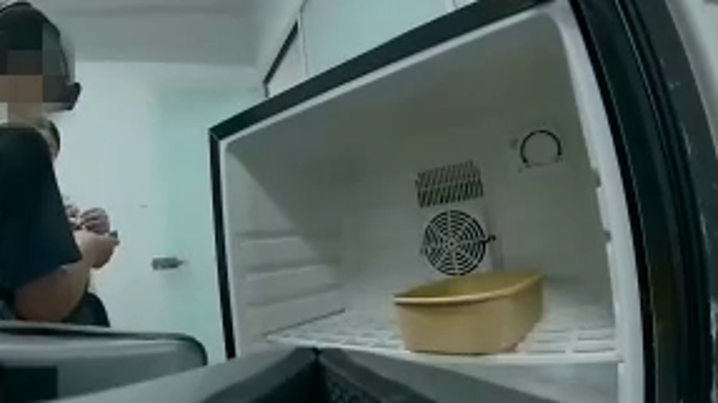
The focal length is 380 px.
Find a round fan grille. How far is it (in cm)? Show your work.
Pixel: (456, 244)
Endpoints: (424, 242), (486, 242)
Size in pixels = 486 - 424 = 62 px
Actual size ~ 7.7 cm
Distance from the camera = focal length * actual size / size in pixels = 380 * 7.7 / 62 = 47.2 cm
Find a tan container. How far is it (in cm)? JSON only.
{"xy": [479, 314], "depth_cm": 26.8}
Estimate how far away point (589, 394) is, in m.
0.213
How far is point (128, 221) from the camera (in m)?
2.369
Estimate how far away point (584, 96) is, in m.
0.205
